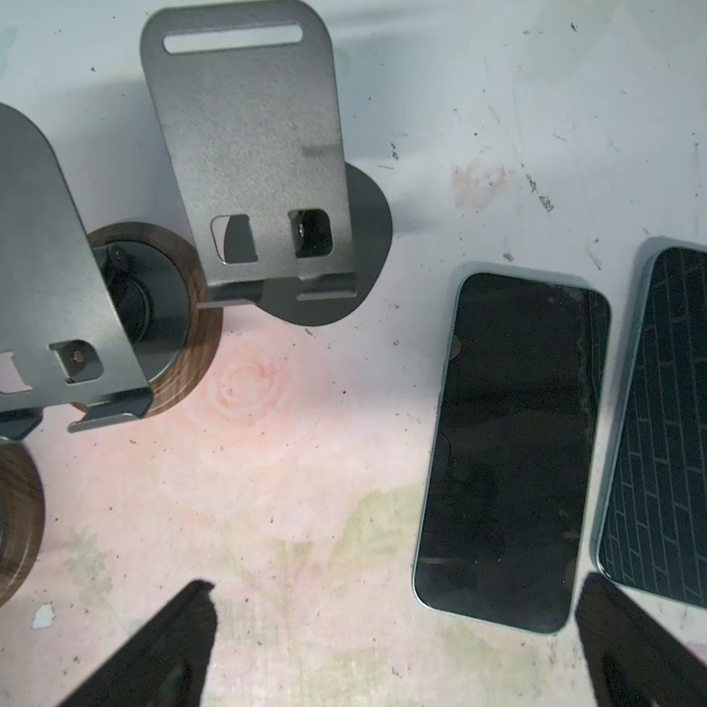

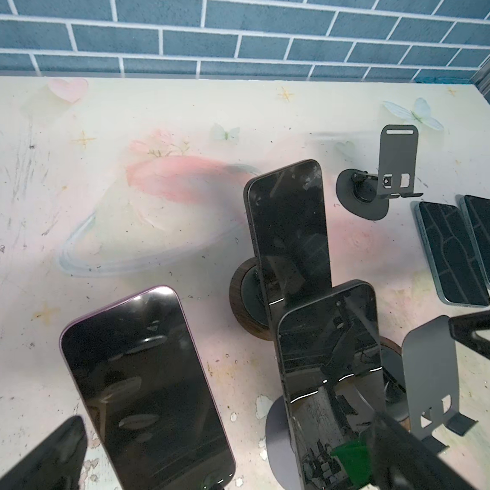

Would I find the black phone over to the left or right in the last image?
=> left
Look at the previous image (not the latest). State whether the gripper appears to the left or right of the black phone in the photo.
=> left
